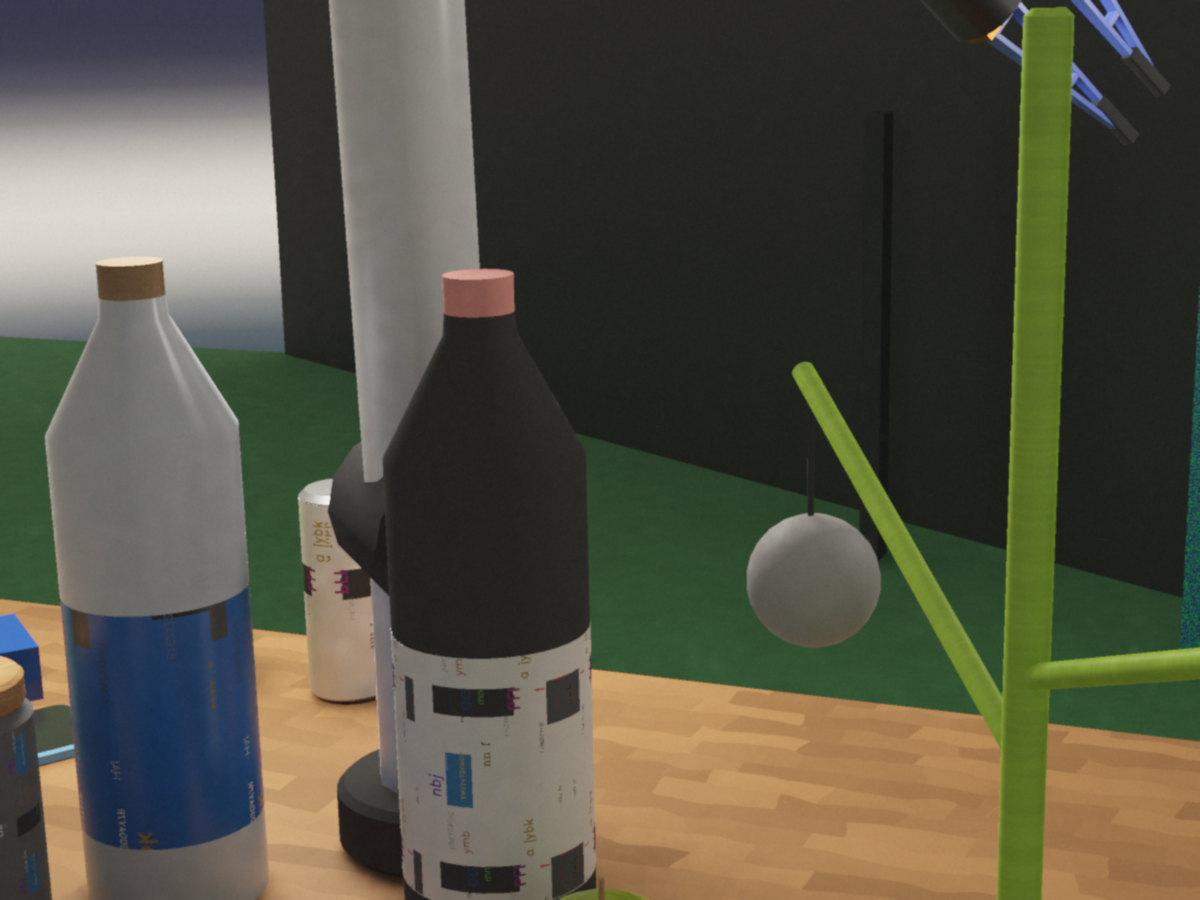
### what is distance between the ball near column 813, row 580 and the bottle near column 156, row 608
13.4 inches

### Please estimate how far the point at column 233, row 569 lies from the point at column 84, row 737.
4.2 inches

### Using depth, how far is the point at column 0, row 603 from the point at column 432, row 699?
27.1 inches

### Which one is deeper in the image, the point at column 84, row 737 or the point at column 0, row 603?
the point at column 0, row 603

